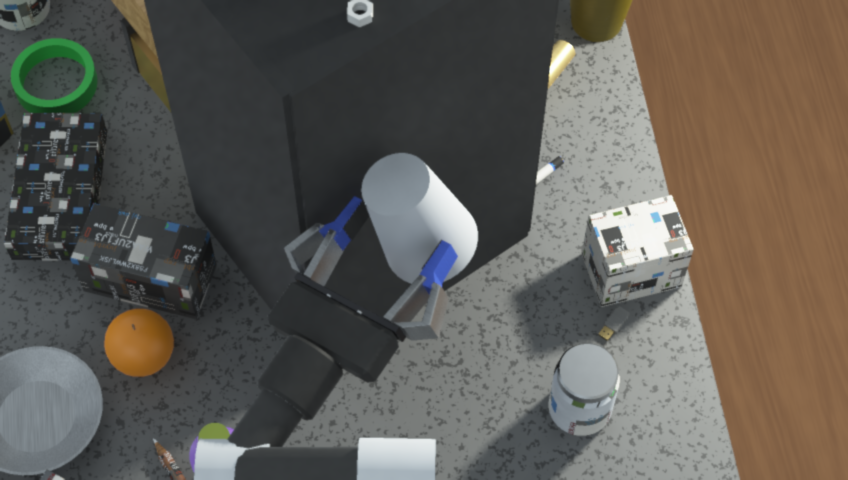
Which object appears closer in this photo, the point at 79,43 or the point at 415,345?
the point at 415,345

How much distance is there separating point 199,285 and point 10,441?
0.251 metres

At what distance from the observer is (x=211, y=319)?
175.5 cm

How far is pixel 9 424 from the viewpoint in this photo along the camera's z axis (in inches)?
66.62

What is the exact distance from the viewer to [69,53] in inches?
75.02

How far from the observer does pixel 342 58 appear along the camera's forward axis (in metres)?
1.284

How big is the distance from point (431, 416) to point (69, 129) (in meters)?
0.521

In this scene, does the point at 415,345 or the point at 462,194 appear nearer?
the point at 462,194

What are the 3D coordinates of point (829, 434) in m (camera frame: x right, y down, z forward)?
(0.667, 0.320, 2.692)

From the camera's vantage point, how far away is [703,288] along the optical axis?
2.819 meters

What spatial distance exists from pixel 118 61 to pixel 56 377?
406 millimetres

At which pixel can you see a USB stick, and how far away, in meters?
(614,323), 1.743 meters

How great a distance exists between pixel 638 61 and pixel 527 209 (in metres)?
1.364

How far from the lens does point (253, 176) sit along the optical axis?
4.889 ft

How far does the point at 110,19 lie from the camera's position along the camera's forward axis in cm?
194.2

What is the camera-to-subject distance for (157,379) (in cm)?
172.1

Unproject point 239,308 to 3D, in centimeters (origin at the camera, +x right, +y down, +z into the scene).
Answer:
(-19.9, 7.4, 176.1)

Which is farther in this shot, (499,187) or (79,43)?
(79,43)
